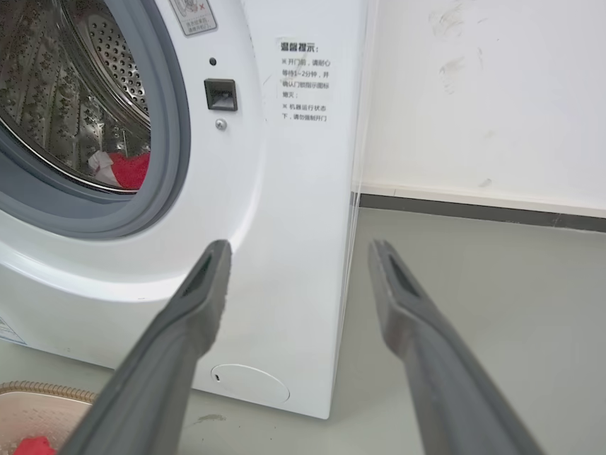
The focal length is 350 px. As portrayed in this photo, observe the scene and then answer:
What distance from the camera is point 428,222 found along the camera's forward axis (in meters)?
0.92

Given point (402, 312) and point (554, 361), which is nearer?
point (402, 312)

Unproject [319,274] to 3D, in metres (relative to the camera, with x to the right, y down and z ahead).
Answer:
(0.015, 0.042, 0.317)

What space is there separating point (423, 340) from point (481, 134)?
0.85 metres

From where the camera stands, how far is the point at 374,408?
543 millimetres

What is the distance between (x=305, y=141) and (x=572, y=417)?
0.61m

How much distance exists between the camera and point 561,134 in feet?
2.47

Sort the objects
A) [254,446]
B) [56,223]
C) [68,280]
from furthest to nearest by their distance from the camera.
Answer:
[254,446] > [68,280] > [56,223]

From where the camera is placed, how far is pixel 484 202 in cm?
87.2

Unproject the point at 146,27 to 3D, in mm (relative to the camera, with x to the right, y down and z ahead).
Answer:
(-108, -138, 232)

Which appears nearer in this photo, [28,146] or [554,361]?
[28,146]

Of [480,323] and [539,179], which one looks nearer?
[480,323]

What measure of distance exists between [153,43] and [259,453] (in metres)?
0.53

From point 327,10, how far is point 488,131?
72.5 cm

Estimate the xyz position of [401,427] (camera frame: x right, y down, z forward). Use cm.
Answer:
(15.0, 30.3, 51.9)

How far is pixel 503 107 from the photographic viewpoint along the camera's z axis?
2.453ft

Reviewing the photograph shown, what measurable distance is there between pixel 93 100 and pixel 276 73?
20.93 inches

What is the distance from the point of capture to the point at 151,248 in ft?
1.23

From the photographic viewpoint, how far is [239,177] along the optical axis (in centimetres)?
29.1

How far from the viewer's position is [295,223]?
0.29 meters

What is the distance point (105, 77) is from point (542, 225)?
104.6cm

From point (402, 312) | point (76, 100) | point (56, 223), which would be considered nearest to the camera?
point (402, 312)

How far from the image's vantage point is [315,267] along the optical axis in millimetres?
312
